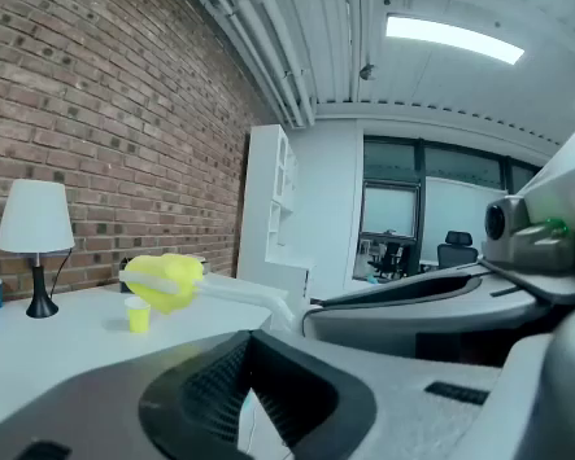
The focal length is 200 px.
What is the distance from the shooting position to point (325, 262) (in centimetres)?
264.5

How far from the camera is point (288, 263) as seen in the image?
1.59 m

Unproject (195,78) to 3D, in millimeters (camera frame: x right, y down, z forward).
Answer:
(-513, -938, 933)

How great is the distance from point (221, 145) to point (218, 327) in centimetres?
123.7

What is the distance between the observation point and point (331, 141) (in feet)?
8.86

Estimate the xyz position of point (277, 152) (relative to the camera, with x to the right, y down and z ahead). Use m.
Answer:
(-0.071, -0.639, 1.561)

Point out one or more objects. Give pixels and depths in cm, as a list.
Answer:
- small yellow cup (138, 315): 36.5 cm

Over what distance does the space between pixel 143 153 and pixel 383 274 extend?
3.19 meters

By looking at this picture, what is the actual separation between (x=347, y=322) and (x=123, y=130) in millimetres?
959

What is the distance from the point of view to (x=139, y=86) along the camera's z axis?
599 mm

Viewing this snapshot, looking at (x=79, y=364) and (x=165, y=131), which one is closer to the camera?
(x=79, y=364)

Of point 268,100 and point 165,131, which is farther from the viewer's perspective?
point 268,100

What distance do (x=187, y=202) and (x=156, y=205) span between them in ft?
0.77

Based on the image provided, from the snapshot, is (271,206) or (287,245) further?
(287,245)

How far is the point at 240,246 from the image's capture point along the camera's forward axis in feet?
5.27

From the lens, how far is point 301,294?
58.79 inches

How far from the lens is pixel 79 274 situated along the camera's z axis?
1.499 feet

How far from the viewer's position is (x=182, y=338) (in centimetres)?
39.9
